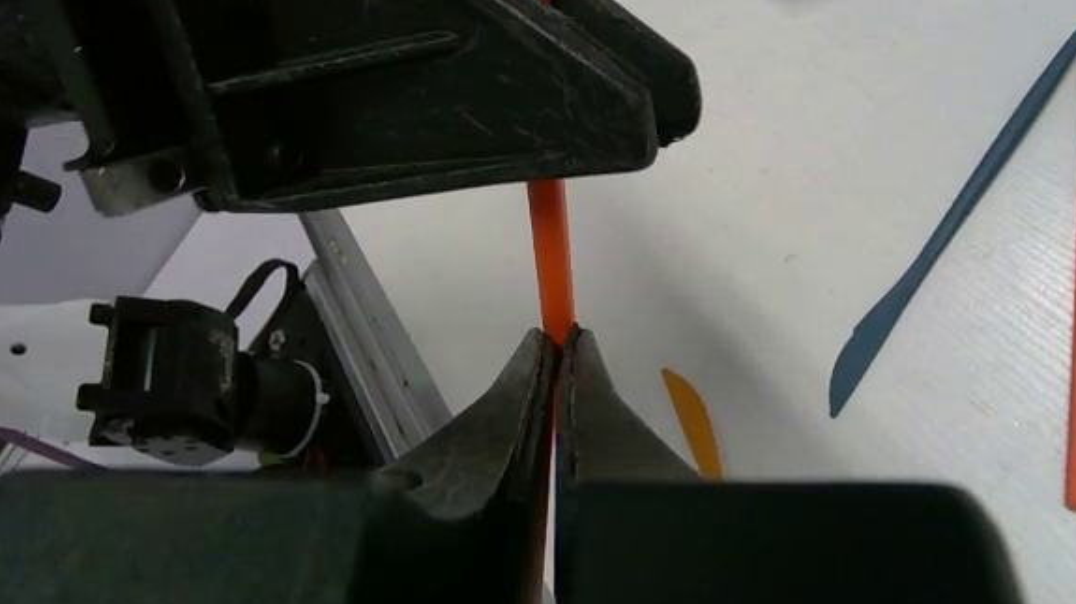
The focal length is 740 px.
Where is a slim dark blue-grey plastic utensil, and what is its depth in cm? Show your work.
Location: (874, 330)
Endpoints: (829, 398), (1075, 31)
Apparent size = sqrt((1075 - 829)^2 + (398 - 31)^2) = 442 px
Physical size: about 18.3 cm
Distance from the camera = focal length * physical size / apparent size = 740 * 18.3 / 442 = 30.6 cm
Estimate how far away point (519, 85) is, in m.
0.120
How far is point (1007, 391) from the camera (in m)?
0.280
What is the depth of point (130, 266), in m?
0.697
